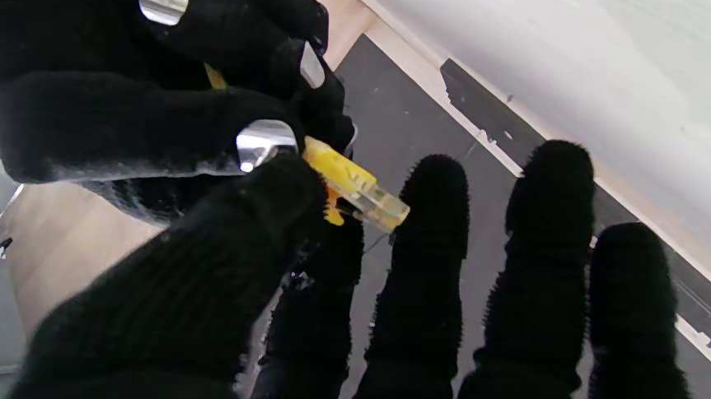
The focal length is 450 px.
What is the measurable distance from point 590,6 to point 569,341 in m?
0.206

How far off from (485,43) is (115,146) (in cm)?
40.1

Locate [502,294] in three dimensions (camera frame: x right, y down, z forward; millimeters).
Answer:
(34, 22, 101)

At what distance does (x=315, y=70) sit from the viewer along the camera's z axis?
15.2 centimetres

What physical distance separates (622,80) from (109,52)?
0.926ft

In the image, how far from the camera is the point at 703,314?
46.9 cm

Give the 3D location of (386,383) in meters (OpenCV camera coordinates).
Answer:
(0.008, 0.046, 0.110)

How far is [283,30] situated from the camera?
15.4 cm

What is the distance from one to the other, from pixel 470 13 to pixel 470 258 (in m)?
0.329

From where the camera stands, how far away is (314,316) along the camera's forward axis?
4.84 inches

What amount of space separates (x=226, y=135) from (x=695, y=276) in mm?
554

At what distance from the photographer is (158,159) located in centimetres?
11.4

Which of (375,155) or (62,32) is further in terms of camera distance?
(375,155)

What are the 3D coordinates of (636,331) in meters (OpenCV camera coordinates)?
(0.064, 0.030, 0.100)

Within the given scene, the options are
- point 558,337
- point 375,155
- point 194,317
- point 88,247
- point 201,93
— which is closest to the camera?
point 194,317

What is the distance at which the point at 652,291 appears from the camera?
99 millimetres

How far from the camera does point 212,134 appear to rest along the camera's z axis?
0.113m

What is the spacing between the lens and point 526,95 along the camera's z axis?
1.619ft

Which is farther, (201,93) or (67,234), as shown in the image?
(67,234)

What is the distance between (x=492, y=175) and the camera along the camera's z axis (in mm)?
612

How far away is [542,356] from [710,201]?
33.9 cm

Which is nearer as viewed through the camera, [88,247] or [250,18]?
[250,18]

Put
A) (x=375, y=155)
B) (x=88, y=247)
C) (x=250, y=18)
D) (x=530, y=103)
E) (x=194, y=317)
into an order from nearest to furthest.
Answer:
(x=194, y=317)
(x=250, y=18)
(x=530, y=103)
(x=375, y=155)
(x=88, y=247)
